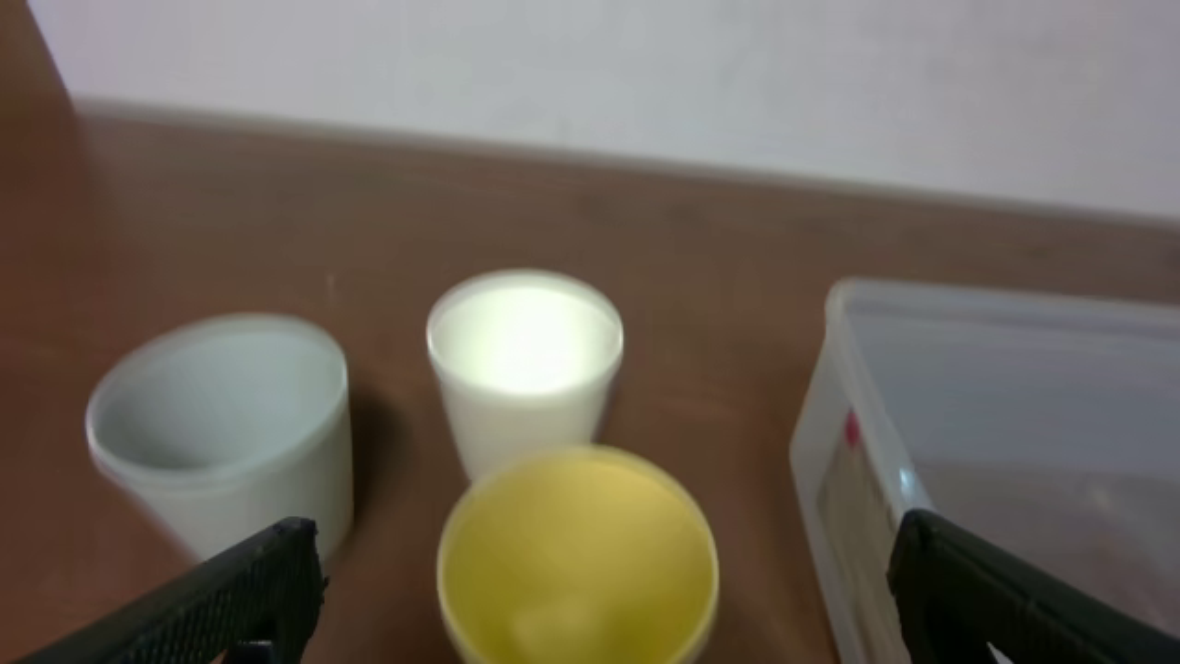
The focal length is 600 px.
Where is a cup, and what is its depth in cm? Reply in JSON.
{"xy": [522, 325], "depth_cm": 28.3}
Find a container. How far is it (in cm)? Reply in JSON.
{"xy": [989, 415], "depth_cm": 29.9}
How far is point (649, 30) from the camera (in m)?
0.505
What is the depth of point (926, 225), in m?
0.533
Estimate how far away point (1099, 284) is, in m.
0.477
